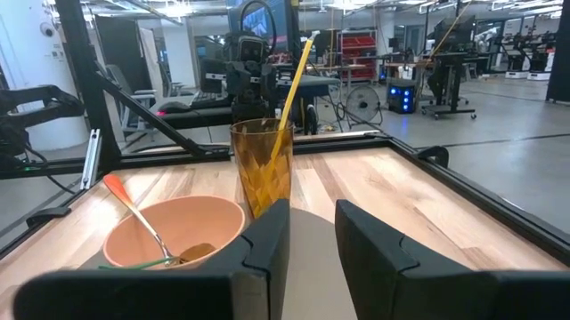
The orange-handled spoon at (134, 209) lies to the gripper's left.
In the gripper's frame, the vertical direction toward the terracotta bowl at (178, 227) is down.
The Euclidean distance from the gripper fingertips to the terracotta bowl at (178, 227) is 0.31 m.
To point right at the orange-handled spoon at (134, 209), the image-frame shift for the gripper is down.
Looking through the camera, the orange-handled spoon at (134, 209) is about 0.35 m away.
